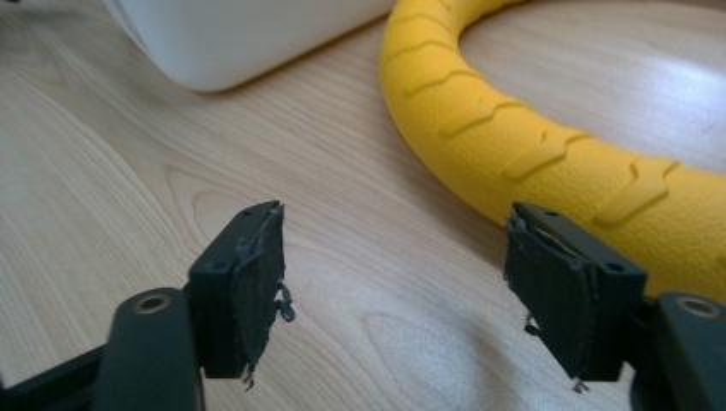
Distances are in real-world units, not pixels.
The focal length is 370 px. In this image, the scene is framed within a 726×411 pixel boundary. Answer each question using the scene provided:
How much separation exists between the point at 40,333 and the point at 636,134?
26.4cm

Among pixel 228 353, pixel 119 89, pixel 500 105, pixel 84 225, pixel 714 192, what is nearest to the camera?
pixel 228 353

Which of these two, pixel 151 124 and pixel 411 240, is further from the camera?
pixel 151 124

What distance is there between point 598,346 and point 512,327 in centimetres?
6.0

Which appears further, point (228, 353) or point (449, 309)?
point (449, 309)

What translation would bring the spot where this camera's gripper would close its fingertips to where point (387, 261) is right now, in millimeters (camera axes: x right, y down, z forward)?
(1, 15, 32)

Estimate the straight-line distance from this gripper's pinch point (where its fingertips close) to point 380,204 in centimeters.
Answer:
5.0

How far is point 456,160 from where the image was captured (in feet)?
0.460

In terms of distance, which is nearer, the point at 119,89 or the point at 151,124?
the point at 151,124

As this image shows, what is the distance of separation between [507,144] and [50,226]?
0.668 feet

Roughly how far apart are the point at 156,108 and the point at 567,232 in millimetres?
232

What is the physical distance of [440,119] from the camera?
0.146m

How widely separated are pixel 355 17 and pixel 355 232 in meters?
0.157

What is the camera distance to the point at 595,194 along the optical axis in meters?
0.116

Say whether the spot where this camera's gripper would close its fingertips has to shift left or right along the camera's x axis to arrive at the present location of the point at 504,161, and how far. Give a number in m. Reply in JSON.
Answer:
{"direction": "right", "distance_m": 0.041}

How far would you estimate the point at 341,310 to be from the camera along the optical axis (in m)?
0.133

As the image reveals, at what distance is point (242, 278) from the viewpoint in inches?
2.65

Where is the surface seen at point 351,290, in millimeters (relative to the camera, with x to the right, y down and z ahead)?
(-4, 32, 138)

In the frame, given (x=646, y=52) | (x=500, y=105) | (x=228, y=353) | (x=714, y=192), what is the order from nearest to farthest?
(x=228, y=353) < (x=714, y=192) < (x=500, y=105) < (x=646, y=52)

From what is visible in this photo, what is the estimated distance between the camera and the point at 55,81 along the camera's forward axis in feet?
0.846

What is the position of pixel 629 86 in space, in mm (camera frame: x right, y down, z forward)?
(140, -62, 193)

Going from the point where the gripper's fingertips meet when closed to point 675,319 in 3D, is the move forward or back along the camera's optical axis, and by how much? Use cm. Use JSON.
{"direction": "back", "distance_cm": 5.5}

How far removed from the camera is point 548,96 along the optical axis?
0.195 metres

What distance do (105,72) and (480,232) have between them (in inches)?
10.75

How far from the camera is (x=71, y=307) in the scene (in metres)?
0.145

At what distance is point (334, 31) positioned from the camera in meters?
0.237

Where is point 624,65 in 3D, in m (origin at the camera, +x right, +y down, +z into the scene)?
(0.145, -0.077, 0.204)
